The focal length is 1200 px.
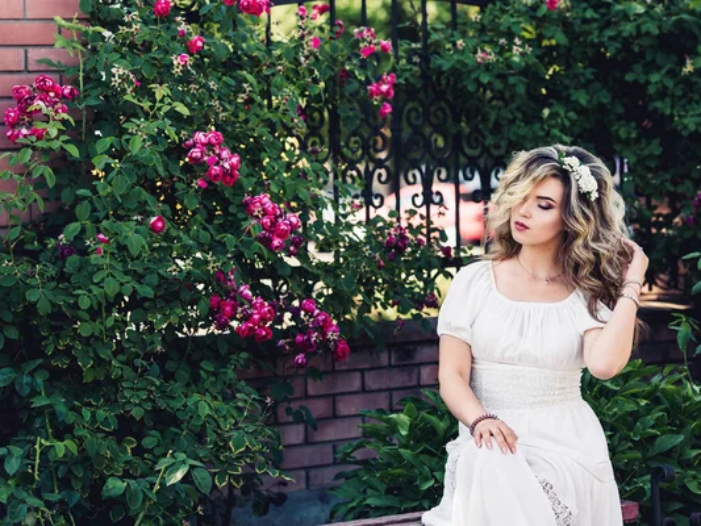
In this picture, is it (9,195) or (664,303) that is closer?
(9,195)

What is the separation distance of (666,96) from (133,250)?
2.80m

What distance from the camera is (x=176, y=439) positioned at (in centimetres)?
392

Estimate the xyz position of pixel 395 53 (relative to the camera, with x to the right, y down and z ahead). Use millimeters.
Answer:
(195, -916, 5241)

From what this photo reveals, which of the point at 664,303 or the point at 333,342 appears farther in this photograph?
the point at 664,303

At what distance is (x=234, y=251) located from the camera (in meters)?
4.23

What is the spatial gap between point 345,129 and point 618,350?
6.42ft

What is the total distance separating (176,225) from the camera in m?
4.19

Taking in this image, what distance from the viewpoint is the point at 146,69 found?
409 cm

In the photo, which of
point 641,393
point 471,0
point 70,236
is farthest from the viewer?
point 471,0

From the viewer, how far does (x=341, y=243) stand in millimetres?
4766

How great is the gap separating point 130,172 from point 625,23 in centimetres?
254

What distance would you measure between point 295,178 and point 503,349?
1309 millimetres

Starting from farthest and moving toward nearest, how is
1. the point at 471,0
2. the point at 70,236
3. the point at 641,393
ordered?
the point at 471,0, the point at 641,393, the point at 70,236

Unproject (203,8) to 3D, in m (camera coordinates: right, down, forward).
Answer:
(-0.54, -0.93, 4.39)

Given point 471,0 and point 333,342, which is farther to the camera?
point 471,0

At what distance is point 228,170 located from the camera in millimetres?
4054

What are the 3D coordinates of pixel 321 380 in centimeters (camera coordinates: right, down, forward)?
(-12, 47, 483)

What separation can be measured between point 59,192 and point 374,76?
4.89 feet

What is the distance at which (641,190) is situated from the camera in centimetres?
555

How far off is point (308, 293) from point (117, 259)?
3.02 feet

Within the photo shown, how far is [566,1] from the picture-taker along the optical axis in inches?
211

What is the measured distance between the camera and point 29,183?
420 cm
